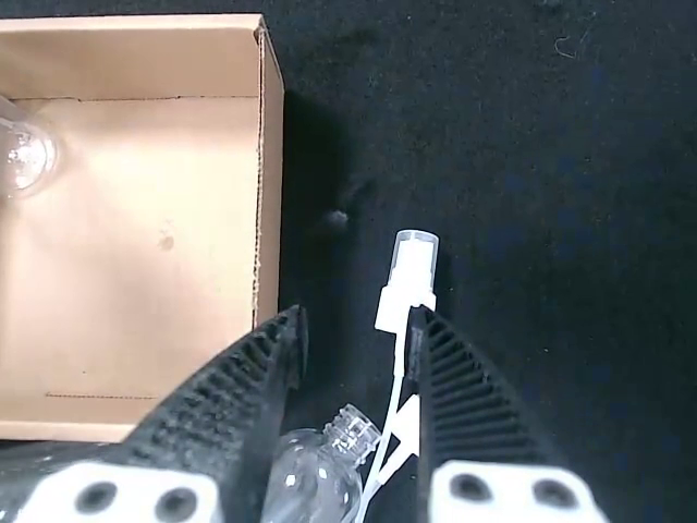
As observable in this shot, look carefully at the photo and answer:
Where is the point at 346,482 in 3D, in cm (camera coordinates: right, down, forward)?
(0.2, 8.6, 18.7)

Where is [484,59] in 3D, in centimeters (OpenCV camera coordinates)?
(6.4, -8.8, 22.2)

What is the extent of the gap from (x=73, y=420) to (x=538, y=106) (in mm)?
223

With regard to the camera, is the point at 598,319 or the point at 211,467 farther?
the point at 598,319

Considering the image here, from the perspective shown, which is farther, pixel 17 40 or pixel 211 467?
pixel 17 40

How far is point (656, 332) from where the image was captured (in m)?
0.20

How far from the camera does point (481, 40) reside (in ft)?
0.73

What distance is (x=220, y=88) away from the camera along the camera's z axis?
22.0 cm

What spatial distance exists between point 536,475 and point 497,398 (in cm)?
2.1

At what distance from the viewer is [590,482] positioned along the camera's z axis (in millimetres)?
192

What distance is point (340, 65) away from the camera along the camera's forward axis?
0.23m

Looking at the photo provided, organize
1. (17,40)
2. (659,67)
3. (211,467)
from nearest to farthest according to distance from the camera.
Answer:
(211,467), (17,40), (659,67)

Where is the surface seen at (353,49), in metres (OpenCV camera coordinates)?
(0.005, -0.094, 0.227)

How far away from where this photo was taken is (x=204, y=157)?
8.75 inches

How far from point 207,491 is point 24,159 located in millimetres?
211

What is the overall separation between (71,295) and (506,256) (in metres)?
0.19

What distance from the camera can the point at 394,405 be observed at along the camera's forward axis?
0.20m

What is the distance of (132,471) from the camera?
0.259 feet

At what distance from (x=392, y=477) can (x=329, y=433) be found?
3.2 centimetres

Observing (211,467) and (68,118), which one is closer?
(211,467)

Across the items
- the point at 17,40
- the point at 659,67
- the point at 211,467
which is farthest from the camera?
the point at 659,67

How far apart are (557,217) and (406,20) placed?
11.2 centimetres

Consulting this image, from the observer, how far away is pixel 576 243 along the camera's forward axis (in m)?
0.21
